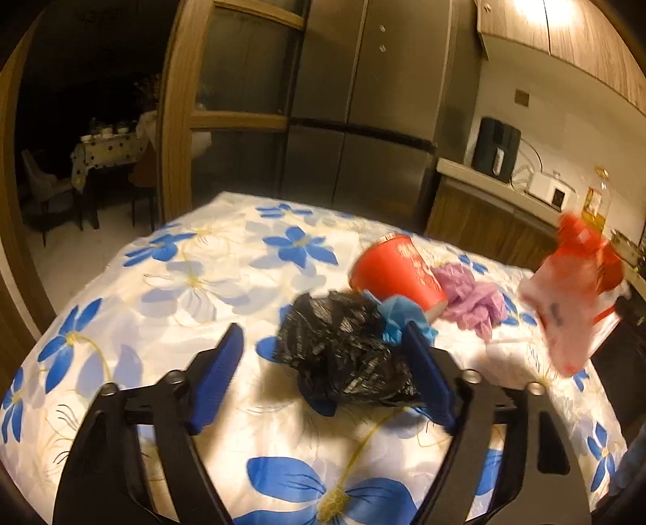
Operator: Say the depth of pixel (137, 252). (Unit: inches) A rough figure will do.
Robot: Depth: 10 inches.
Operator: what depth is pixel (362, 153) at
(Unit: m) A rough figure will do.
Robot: 0.89 meters or so.
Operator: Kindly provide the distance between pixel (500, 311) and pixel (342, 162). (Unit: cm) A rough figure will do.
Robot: Approximately 88 centimeters.
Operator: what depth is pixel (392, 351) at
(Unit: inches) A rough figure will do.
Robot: Maybe 5 inches.
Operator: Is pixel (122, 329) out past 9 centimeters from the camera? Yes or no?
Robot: Yes.
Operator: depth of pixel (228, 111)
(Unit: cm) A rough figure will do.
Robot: 91 centimeters or so.
